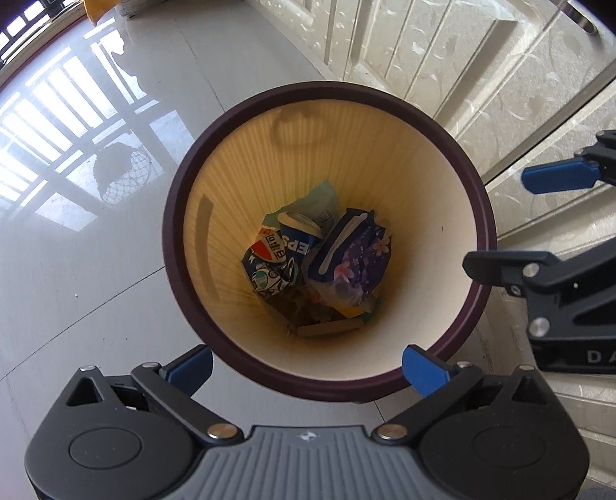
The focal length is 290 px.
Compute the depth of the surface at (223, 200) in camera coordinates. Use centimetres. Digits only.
25.2

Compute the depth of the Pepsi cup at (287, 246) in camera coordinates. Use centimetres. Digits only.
32.0

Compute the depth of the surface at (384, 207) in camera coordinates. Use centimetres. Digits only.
33.1

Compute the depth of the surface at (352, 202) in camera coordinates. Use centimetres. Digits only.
36.2

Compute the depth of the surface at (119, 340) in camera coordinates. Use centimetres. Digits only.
41.2

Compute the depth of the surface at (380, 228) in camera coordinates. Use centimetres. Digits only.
32.7

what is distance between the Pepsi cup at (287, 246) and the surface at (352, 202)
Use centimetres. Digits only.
11.2

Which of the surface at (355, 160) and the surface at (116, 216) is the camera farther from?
surface at (116, 216)

